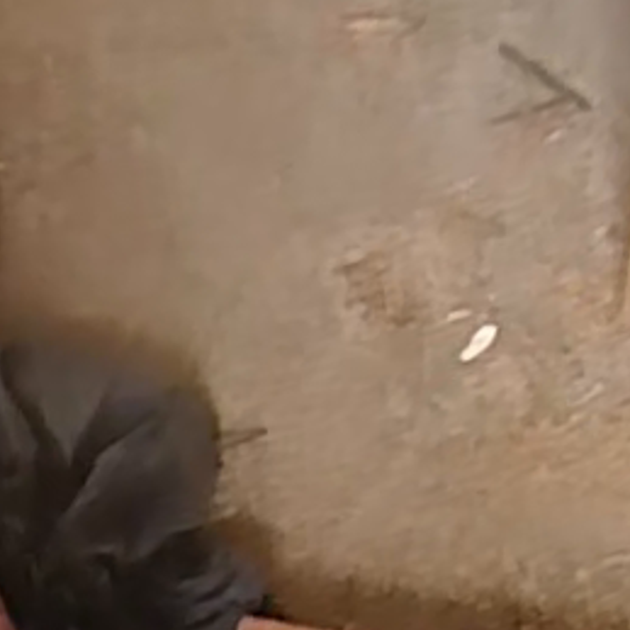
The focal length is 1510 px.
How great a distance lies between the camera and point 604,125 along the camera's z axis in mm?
556

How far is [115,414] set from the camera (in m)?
0.441

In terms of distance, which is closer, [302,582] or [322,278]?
[302,582]

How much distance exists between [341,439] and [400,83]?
0.535 feet

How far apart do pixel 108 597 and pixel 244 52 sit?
0.253 metres

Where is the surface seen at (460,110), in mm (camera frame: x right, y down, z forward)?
(54, -76, 563)

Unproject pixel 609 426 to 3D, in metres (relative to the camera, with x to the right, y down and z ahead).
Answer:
(0.093, 0.035, 0.477)

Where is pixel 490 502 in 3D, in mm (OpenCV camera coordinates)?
(54, 57, 463)

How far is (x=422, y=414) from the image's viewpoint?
48.1cm

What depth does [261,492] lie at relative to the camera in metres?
0.469

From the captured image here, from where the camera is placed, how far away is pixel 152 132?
553 mm

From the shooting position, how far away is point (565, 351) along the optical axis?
49.4 cm

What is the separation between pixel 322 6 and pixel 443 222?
12.1cm

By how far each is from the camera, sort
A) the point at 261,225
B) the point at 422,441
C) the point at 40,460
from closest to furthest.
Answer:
1. the point at 40,460
2. the point at 422,441
3. the point at 261,225

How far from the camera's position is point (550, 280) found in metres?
0.515

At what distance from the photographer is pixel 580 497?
46.2 cm

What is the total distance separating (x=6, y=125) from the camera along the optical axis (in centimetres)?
56.2

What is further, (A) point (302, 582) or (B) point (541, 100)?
(B) point (541, 100)

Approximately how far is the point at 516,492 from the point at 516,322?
6.8 centimetres

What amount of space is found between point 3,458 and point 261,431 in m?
0.088

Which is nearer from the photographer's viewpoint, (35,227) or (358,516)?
(358,516)

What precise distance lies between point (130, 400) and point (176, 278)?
78 millimetres

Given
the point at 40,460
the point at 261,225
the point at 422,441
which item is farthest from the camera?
the point at 261,225
